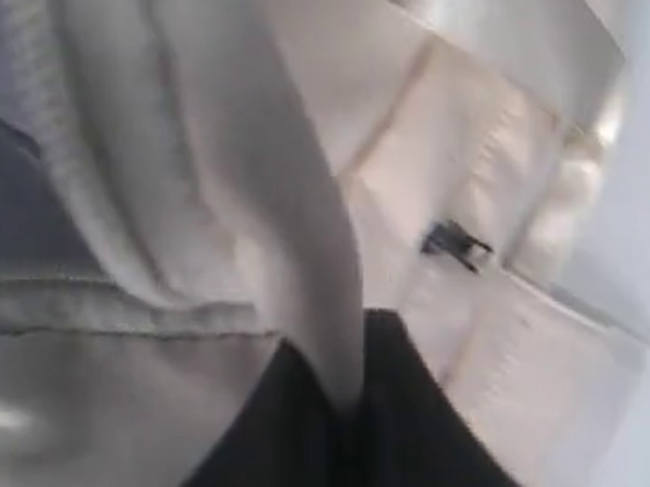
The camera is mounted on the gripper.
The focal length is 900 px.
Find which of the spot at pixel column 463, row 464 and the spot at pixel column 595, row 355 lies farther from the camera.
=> spot at pixel column 595, row 355
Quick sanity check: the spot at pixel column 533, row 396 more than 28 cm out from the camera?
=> Yes
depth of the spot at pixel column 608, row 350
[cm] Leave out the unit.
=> 38.5
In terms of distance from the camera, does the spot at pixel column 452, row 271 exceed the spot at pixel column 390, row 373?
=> Yes
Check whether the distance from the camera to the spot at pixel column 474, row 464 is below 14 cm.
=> Yes
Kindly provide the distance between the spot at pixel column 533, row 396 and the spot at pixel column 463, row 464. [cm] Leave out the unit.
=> 30.7
